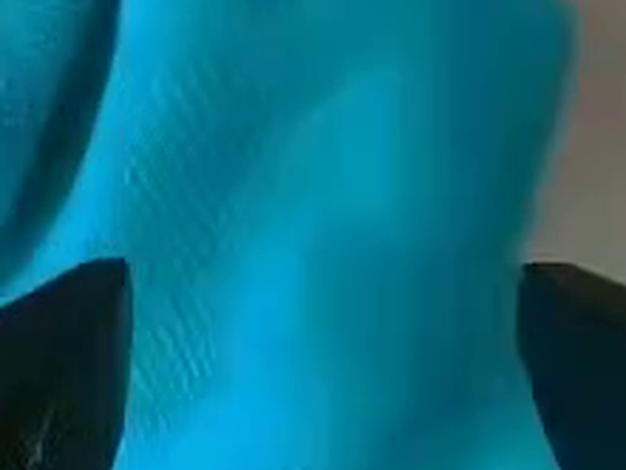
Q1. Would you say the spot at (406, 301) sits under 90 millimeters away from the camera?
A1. No.

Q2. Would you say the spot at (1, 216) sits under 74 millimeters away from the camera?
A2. No.

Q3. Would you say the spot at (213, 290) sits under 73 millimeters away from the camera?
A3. No.

